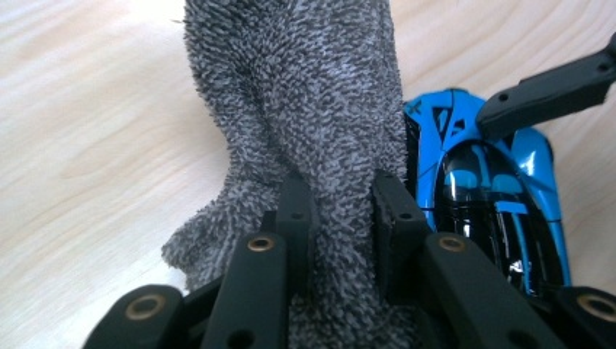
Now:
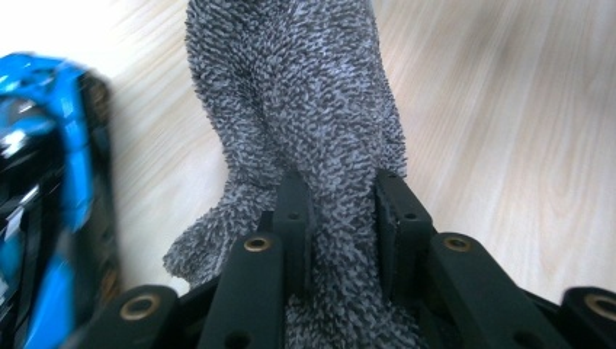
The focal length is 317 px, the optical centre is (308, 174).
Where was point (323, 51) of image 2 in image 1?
moved
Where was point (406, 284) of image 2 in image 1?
on the gripper
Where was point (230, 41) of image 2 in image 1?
moved
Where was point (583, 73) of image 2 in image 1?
out of view
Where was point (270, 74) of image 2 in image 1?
moved
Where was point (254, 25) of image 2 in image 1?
moved
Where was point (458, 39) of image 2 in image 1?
out of view
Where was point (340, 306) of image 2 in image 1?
moved
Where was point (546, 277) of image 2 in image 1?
out of view
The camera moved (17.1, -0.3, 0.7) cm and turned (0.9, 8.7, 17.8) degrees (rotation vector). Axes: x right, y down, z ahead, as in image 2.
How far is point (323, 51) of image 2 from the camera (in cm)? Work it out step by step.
Match in image 1: it moved, so can't triangulate
Estimated depth: about 8.2 cm
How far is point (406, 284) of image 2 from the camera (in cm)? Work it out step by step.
Match in image 1: it moves with the camera, so can't triangulate
Estimated depth: about 6.9 cm
